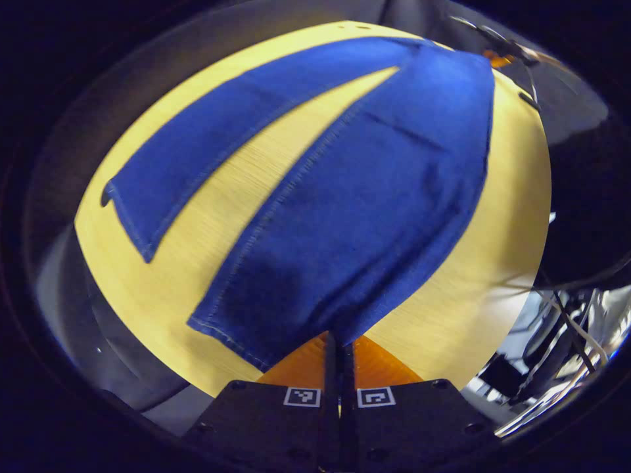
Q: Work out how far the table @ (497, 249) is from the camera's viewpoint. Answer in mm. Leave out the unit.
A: 155
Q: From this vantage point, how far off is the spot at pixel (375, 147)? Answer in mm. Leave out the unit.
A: 163
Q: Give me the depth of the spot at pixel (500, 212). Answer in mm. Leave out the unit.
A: 159
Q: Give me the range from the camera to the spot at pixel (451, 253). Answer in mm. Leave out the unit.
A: 154
